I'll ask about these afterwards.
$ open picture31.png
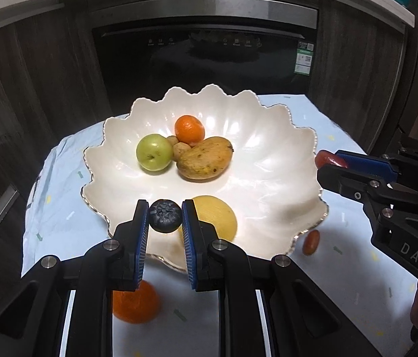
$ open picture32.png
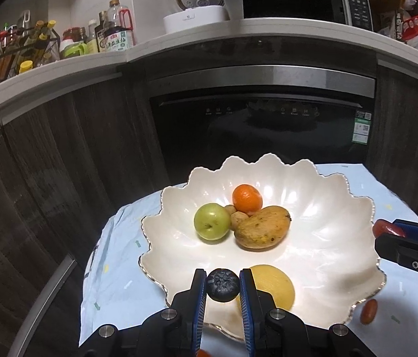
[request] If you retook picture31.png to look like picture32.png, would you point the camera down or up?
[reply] Up
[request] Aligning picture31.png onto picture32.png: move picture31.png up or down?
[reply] Down
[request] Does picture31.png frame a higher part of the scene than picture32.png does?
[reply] No
